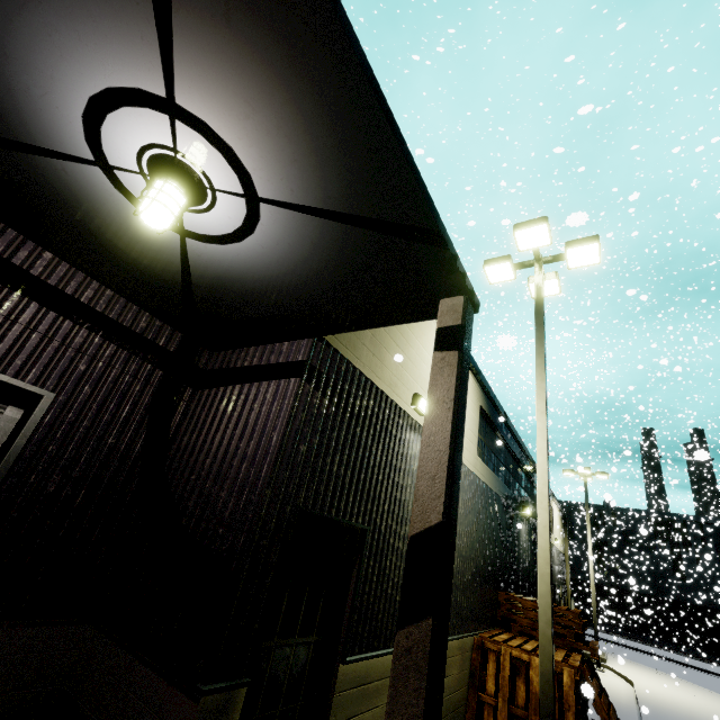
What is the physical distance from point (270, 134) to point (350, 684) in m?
5.87

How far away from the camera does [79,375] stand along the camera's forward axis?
13.3 feet

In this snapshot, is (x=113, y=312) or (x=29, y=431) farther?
(x=113, y=312)

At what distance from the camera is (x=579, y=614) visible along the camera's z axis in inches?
385

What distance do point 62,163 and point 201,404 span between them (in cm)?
305

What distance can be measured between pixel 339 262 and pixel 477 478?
8.25 m

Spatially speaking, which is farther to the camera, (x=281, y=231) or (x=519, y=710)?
(x=519, y=710)

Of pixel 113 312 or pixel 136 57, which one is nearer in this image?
pixel 136 57

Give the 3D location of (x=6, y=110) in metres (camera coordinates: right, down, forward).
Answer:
(-2.40, -1.69, 2.44)

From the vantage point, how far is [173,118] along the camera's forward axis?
2238 millimetres

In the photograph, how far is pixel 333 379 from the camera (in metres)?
4.67

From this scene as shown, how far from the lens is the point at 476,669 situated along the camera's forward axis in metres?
7.79

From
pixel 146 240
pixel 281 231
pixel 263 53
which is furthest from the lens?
pixel 146 240

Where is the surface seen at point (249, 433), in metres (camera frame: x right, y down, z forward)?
(-1.28, 0.85, 4.14)

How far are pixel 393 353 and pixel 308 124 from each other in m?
4.30

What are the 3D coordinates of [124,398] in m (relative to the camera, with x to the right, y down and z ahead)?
(-2.89, 0.48, 4.41)

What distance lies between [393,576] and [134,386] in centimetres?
460

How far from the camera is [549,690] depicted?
4984mm

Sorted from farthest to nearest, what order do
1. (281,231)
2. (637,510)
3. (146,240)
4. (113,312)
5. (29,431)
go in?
1. (637,510)
2. (113,312)
3. (29,431)
4. (146,240)
5. (281,231)

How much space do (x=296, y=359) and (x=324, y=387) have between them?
0.50 m

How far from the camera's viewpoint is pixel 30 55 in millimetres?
2076

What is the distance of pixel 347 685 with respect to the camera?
14.4 feet

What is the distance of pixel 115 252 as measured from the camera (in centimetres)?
366
